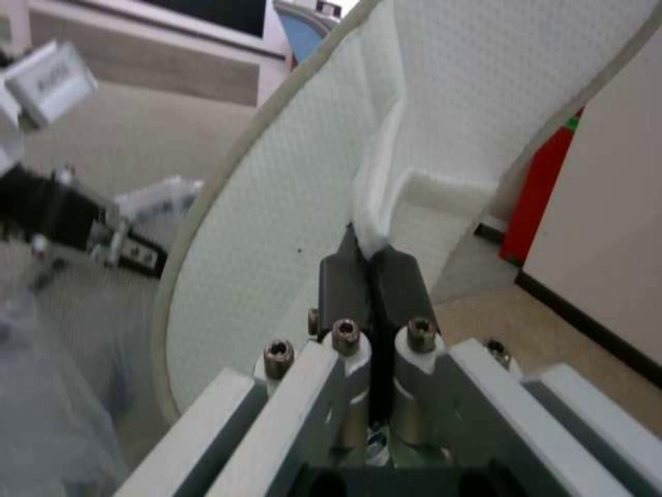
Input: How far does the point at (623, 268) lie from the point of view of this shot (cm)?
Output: about 102.0 centimeters
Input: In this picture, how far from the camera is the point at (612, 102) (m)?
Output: about 1.017 meters
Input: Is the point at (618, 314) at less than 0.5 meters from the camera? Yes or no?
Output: no
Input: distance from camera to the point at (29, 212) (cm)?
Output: about 18.6 centimeters
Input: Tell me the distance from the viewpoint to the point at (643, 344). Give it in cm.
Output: about 99.3 centimeters
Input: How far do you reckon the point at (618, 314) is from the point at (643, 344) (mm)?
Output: about 86 millimeters
